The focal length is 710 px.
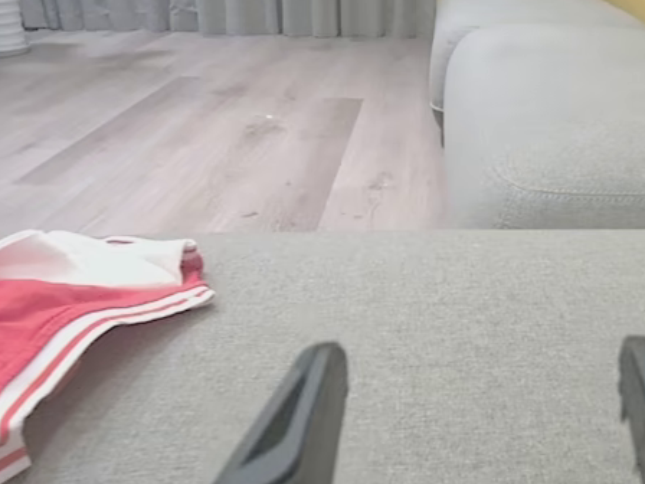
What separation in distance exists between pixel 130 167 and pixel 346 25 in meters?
2.306

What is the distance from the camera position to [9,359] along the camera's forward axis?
0.317 metres

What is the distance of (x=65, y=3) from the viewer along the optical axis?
4127mm

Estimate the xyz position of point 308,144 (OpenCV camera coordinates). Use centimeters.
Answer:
(-3.0, -27.1, 205.8)

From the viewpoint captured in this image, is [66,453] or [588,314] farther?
[588,314]

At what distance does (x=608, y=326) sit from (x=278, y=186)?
1.433m

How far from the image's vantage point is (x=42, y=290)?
360mm

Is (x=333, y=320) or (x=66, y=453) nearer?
(x=66, y=453)

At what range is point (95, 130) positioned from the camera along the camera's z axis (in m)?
2.274

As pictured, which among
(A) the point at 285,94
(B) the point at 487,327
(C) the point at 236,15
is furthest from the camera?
(C) the point at 236,15

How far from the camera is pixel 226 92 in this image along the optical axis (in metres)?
2.694

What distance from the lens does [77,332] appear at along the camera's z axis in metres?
0.338

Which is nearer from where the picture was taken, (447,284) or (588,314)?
(588,314)

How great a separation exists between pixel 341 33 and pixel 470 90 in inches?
114.78

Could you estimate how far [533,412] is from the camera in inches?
11.52

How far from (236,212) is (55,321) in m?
1.277

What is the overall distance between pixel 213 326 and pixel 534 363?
0.171 meters

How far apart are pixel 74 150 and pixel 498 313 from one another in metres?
1.886

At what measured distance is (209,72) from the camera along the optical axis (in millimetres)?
3047

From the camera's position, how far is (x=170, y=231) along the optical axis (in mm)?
1527

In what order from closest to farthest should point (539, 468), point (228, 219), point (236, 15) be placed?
point (539, 468)
point (228, 219)
point (236, 15)

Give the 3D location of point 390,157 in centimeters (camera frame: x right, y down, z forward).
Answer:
(18.8, -22.9, 193.6)

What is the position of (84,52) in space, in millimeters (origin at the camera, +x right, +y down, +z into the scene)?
(-1032, -837, 3488)
